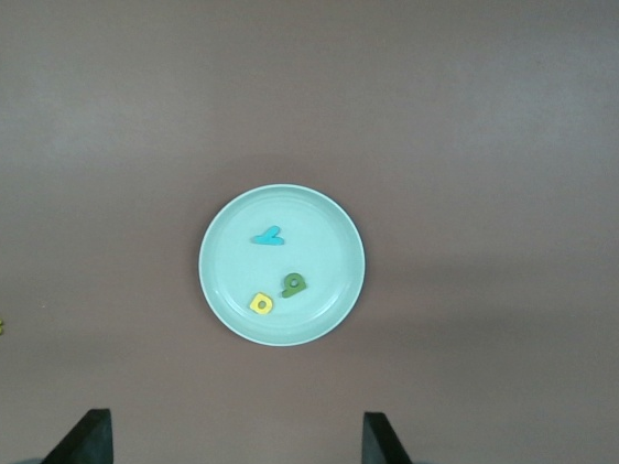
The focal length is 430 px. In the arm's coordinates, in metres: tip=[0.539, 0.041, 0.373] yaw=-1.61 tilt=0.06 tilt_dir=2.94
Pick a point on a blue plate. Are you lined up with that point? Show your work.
Blue plate: pixel (282, 252)
Spot straight below the gripper: (260, 261)
Gap right in the picture ≈ 0.028 m
Gap up in the picture ≈ 0.010 m
Picture right, in the arm's axes = (cos(yaw), sin(yaw)) = (cos(-1.61), sin(-1.61)) = (-0.039, -0.999)
Picture up, in the arm's axes = (-sin(yaw), cos(yaw)) = (0.999, -0.039)
Move = gap right * picture right + gap up * picture up = 0.028 * (-0.039, -0.999) + 0.010 * (0.999, -0.039) = (0.009, -0.028) m
Goal = tip + move = (0.539, 0.041) + (0.009, -0.028) = (0.548, 0.013) m
Length of the move = sqrt(0.009^2 + (-0.028)^2) = 0.029 m
Lined up (within 0.02 m)? 0.029 >= 0.02, so no
